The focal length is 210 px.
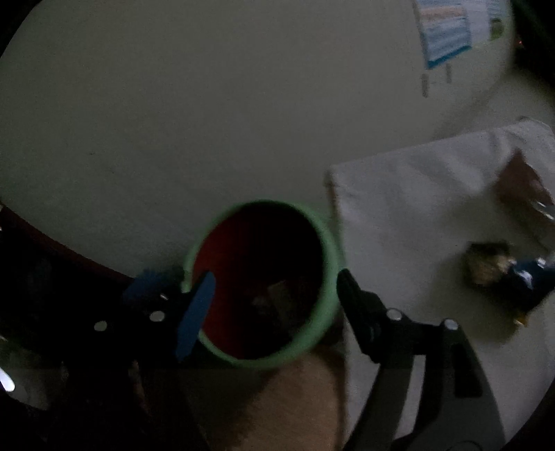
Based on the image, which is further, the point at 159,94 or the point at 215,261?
the point at 215,261

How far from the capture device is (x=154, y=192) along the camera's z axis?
14.72 inches

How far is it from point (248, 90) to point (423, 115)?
573 millimetres

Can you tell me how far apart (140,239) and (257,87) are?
41.3 cm

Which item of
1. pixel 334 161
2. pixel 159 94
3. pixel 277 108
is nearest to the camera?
pixel 159 94

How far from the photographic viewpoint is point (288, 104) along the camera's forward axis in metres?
0.364

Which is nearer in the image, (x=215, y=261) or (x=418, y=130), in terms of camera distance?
(x=215, y=261)

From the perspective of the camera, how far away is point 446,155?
0.235m

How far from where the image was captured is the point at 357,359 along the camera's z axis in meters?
0.186

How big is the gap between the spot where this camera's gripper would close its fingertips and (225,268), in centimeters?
27.0

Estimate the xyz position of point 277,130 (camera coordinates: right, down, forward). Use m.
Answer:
(0.003, -0.173, 0.396)

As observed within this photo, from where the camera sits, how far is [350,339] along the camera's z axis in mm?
202

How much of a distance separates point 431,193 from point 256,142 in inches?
12.52

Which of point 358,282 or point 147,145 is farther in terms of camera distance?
point 147,145

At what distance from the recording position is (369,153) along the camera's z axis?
1.771ft

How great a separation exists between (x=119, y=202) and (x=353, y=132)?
55.0cm

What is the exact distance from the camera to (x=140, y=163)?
322 millimetres

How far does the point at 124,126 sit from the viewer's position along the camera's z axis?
26.4 centimetres

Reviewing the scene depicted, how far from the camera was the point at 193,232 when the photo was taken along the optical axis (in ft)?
1.597

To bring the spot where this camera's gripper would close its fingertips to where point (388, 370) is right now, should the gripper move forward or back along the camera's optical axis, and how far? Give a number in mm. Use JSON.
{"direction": "back", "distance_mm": 83}

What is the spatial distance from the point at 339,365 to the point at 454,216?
0.230 m

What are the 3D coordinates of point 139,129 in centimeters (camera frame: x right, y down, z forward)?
(-22.7, -14.9, 28.2)

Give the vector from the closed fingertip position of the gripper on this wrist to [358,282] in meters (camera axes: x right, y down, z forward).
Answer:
(0.095, 0.039, 0.100)

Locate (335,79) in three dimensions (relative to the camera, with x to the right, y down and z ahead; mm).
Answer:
(121, -282, 355)

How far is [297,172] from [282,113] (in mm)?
156

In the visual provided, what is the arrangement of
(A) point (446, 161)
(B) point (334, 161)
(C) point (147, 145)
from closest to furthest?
(A) point (446, 161)
(C) point (147, 145)
(B) point (334, 161)

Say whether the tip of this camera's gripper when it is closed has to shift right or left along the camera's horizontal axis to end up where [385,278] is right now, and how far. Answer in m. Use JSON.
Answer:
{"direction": "right", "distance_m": 0.125}
